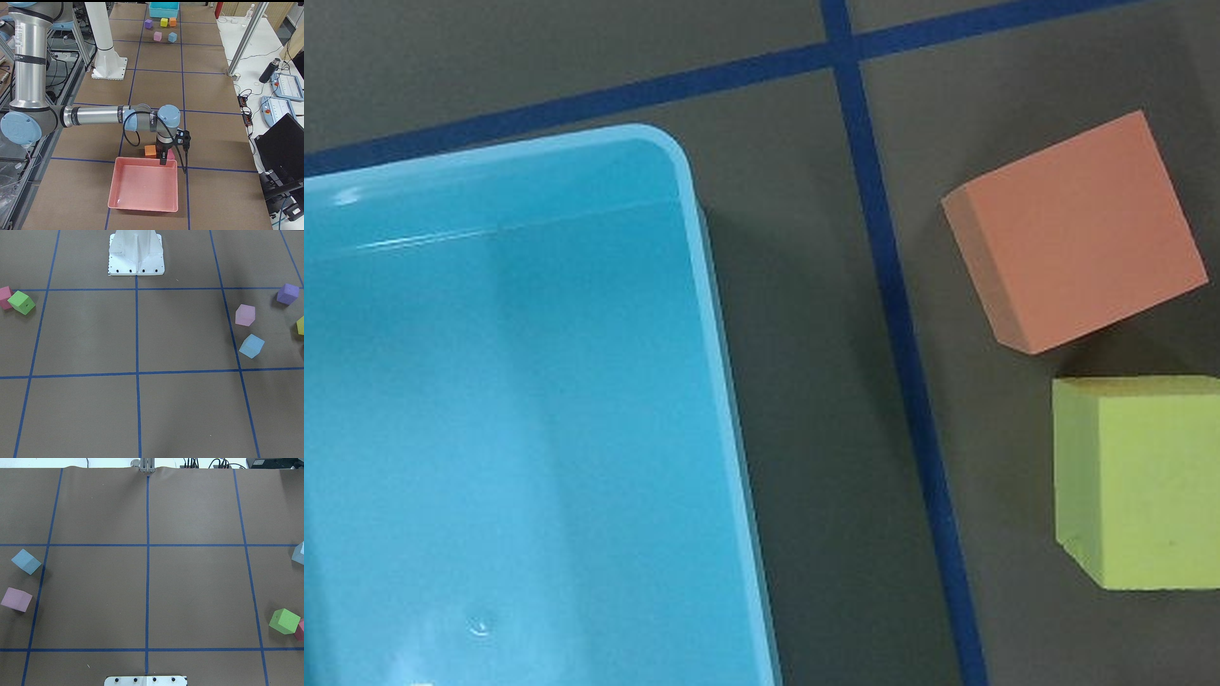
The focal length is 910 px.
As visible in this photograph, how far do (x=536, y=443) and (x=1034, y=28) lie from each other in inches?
10.04

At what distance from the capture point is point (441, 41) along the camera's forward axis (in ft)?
1.181

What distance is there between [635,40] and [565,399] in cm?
14.5

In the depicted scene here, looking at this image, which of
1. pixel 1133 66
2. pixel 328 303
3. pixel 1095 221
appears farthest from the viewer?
pixel 328 303

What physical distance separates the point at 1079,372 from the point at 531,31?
255mm

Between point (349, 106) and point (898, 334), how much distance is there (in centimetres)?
23.6

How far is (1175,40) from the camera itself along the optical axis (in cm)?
34.1

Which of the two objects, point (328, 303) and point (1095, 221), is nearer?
point (1095, 221)

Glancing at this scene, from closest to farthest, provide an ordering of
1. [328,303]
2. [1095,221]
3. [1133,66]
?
[1095,221] < [1133,66] < [328,303]

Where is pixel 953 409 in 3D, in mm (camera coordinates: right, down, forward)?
(76, 26, 358)

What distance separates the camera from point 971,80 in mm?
348

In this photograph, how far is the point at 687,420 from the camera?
364 millimetres

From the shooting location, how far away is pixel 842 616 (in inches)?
14.47

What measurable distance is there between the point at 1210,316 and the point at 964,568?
0.140 metres

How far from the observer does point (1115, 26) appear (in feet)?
1.123

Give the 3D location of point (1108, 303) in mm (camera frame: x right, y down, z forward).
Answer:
(114, -13, 293)

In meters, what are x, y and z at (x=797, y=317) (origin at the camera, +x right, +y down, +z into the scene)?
(0.014, -0.010, 0.359)

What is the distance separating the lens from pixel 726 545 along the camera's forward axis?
1.203 feet

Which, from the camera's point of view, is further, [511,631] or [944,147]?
[511,631]

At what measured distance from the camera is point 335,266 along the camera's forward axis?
367 millimetres

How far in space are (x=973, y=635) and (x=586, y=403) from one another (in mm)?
181

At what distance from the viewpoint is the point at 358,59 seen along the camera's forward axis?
363mm
